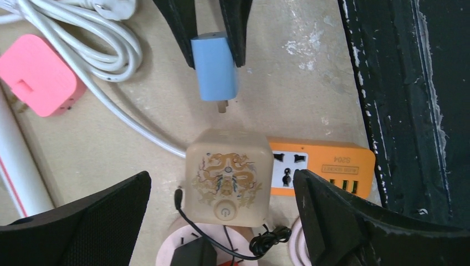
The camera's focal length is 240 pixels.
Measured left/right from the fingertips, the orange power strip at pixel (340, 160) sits 9.8 cm right.
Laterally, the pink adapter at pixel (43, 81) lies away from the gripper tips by 17.0 cm left.
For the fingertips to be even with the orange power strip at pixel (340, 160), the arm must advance 4.3 cm.
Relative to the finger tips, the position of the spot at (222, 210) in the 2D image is lower.
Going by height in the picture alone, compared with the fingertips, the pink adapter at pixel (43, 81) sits higher.
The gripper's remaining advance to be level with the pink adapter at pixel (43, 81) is 9.9 cm.
